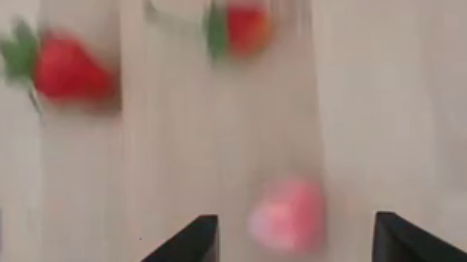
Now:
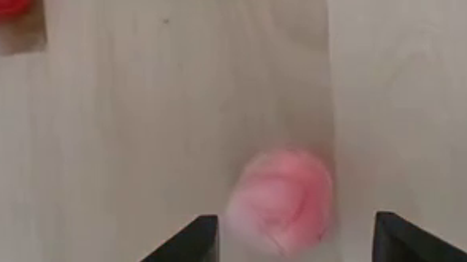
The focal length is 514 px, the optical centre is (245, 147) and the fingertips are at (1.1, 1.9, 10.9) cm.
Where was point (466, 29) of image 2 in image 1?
[411, 104]
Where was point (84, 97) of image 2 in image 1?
[147, 152]
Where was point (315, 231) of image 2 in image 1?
[311, 239]
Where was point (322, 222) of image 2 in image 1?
[316, 234]
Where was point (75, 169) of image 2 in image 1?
[136, 201]
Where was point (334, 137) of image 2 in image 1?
[324, 177]
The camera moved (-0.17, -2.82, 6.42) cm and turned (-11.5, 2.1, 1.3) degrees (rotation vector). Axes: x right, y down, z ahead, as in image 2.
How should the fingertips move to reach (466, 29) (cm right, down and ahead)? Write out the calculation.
Same point in image 1: (411, 104)
Lens distortion: small
Without the rotation = (411, 104) rotated by (11.5, -2.1, -1.3) degrees = (394, -6)
Parallax in x = 394 − 466 = -72 px
Pixels from centre = 394 − 245 = 149 px
Depth = (focal length × move right − pixels from centre × move ahead) / parallax = (514 × (-0.17) − 149 × 6.42) / (-72) = (-87.38 − 956.58) / (-72) = -1043.96 / (-72) = 14.5 cm
Right of the camera = (x − centre x) × depth / focal length = (466 − 245) × 14.5 / 514 = 6.2 cm
Down from the camera = (y − centre y) × depth / focal length = (29 − 147) × 14.5 / 514 = -3.3 cm
Offset = (right, down, depth) − fingertips = (6.2, -3.3, 14.5) − (1.1, 1.9, 10.9) = (5.1, -5.2, 3.6) cm
If I closed now, would that point be between the fingertips? no
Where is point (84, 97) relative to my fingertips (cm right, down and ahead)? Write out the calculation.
Same point in image 1: (147, 152)
Lens distortion: small
Without the rotation = (147, 152) rotated by (11.5, -2.1, -1.3) degrees = (124, 50)
Parallax in y = 50 − 97 = -47 px
Pixels from centre = 50 − 147 = -97 px
Depth = (focal length × move down − pixels from centre × move ahead) / parallax = (514 × (-2.82) − (-97) × 6.42) / (-47) = (-1449.48 − (-622.74)) / (-47) = -826.74 / (-47) = 17.6 cm
Right of the camera = (x − centre x) × depth / focal length = (84 − 245) × 17.6 / 514 = -5.5 cm
Down from the camera = (y − centre y) × depth / focal length = (97 − 147) × 17.6 / 514 = -1.7 cm
Offset = (right, down, depth) − fingertips = (-5.5, -1.7, 17.6) − (1.1, 1.9, 10.9) = (-6.6, -3.6, 6.7) cm
If I closed now, would that point be between the fingertips? no
